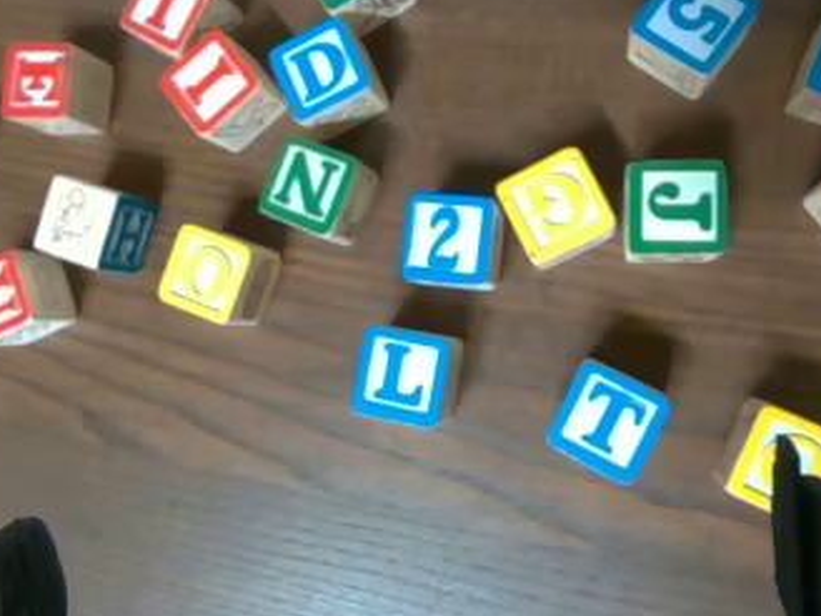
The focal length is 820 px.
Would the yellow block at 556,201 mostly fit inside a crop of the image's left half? No
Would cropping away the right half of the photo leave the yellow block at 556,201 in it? No
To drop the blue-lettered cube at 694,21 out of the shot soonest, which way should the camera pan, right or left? Left
